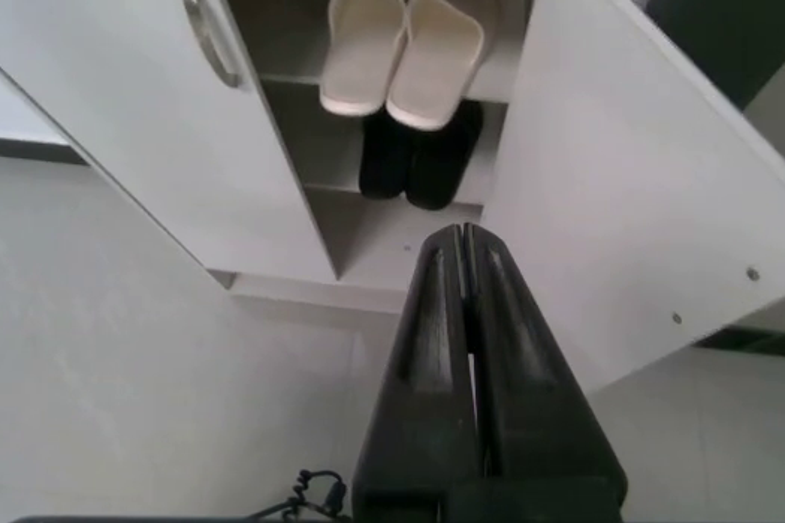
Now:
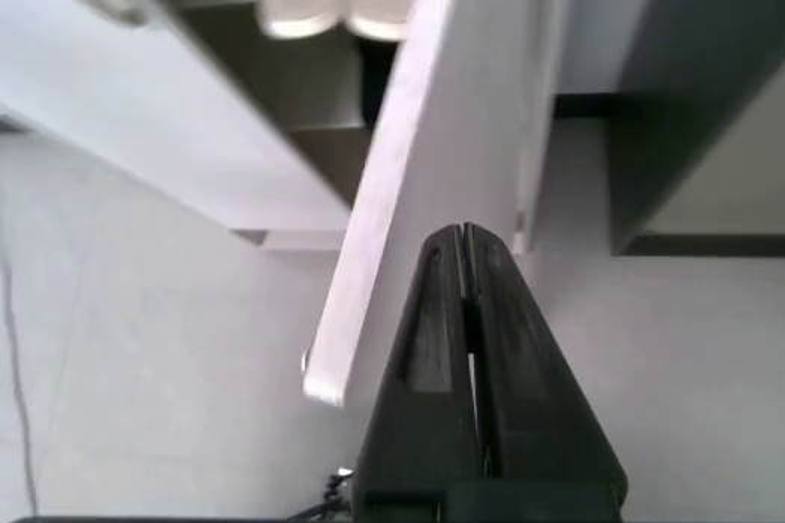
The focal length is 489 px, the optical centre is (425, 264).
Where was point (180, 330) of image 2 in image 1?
[129, 365]
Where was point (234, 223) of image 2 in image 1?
[210, 262]
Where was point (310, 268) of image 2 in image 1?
[273, 318]
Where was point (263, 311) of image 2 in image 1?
[221, 353]
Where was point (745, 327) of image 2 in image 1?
[652, 403]
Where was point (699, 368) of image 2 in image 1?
[615, 436]
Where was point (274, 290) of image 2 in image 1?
[235, 334]
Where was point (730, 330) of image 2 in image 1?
[640, 405]
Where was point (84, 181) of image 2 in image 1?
[54, 210]
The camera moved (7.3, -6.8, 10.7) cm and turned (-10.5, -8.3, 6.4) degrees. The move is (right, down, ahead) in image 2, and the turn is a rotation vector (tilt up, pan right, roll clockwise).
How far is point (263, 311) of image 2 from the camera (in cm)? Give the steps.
Match in image 1: (221, 353)
Lens distortion: small
With the camera's turn undone = (221, 353) rotated by (10.5, 8.3, -6.4) degrees = (308, 277)
Shift in x = 308 − 263 = 45 px
Pixels from centre = 308 − 425 = -117 px
Depth = (focal length × move right − pixels from centre × move ahead) / shift = (489 × 7.3 − (-117) × 10.7) / 45 = (3569.7 − (-1251.9)) / 45 = 4821.6 / 45 = 107.1 cm
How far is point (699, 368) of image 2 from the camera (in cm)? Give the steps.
Match in image 1: (615, 436)
Lens distortion: small
With the camera's turn undone = (615, 436) rotated by (10.5, 8.3, -6.4) degrees = (705, 323)
Shift in y = 323 − 368 = -45 px
Pixels from centre = 323 − 264 = 59 px
Depth = (focal length × move down − pixels from centre × move ahead) / shift = (489 × (-6.8) − 59 × 10.7) / (-45) = (-3325.2 − 631.3) / (-45) = -3956.5 / (-45) = 87.9 cm
